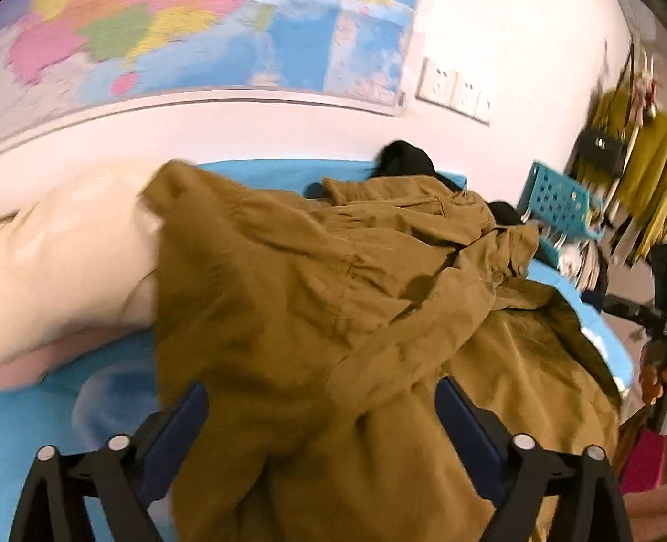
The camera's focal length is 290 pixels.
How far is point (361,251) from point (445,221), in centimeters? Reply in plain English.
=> Point (361,251) and point (445,221) sit about 14.3 cm from each other.
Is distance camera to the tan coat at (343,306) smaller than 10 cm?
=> no
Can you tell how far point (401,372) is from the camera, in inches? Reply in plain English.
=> Relative to the camera, point (401,372) sits at a depth of 7.7 in.
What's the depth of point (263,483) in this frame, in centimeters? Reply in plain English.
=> The estimated depth of point (263,483) from the camera is 12.9 cm.
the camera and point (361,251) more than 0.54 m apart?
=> no
